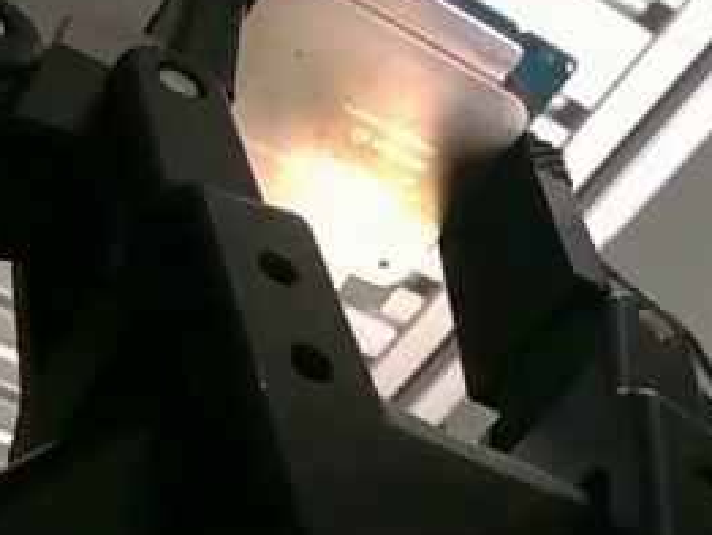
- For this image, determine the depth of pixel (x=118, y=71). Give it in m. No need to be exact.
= 0.11
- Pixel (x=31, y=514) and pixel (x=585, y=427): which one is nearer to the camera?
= pixel (x=31, y=514)
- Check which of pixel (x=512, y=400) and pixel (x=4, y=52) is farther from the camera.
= pixel (x=512, y=400)
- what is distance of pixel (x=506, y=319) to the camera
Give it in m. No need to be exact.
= 0.14
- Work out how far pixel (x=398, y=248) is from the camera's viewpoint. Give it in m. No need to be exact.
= 0.16
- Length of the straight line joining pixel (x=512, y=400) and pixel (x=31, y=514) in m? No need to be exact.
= 0.07
